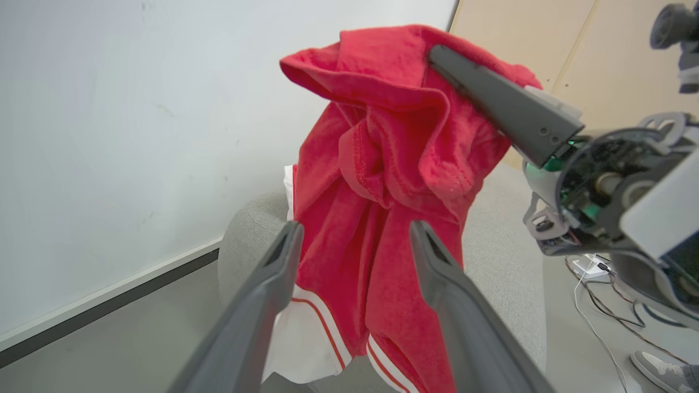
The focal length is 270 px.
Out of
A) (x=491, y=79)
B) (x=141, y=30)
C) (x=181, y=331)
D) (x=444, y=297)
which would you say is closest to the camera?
(x=444, y=297)

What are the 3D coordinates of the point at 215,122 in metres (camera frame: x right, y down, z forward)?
(-0.307, -0.199, 0.605)

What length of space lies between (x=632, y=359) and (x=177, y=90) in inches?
64.90

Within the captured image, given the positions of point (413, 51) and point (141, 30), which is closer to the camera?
point (413, 51)

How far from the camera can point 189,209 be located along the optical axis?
25.49 inches

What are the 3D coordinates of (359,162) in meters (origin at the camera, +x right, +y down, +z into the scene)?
(0.006, -0.027, 0.157)

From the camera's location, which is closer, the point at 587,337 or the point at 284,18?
the point at 284,18

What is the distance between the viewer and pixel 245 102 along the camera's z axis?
648 millimetres

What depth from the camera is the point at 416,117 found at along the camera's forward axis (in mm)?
139

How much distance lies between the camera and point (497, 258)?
48.3cm

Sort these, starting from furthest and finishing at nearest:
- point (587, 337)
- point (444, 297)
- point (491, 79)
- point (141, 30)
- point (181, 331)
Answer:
point (587, 337)
point (181, 331)
point (141, 30)
point (491, 79)
point (444, 297)

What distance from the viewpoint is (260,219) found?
47.3 cm

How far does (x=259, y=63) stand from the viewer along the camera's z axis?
629 mm

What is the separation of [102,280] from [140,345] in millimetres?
159

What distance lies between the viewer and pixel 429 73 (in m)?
0.14

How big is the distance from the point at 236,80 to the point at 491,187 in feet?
2.43

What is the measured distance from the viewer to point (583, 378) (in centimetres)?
84.0

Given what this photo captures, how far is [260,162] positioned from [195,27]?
0.36m

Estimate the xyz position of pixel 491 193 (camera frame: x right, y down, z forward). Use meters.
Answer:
(0.397, -0.044, 0.739)

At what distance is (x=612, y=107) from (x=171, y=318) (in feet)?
5.20

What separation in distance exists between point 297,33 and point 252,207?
19.47 inches

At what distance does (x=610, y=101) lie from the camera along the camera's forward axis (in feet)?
3.12

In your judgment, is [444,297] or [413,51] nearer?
[444,297]
